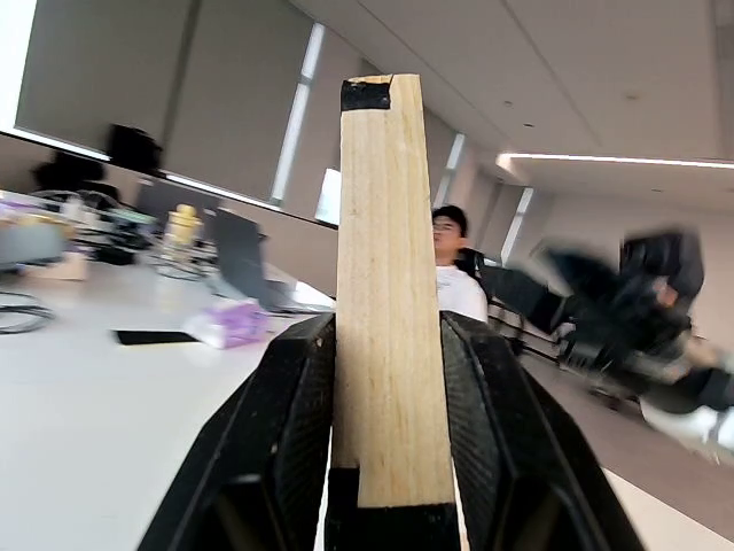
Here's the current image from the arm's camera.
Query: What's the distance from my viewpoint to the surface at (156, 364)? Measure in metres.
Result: 0.526 m
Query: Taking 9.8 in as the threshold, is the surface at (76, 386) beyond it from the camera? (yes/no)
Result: yes
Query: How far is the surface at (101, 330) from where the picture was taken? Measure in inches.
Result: 22.6 in
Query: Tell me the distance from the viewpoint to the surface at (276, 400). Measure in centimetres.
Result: 6.0 cm
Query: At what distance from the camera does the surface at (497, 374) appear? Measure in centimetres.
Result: 6.4 cm
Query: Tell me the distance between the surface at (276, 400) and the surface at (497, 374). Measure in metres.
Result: 0.040 m
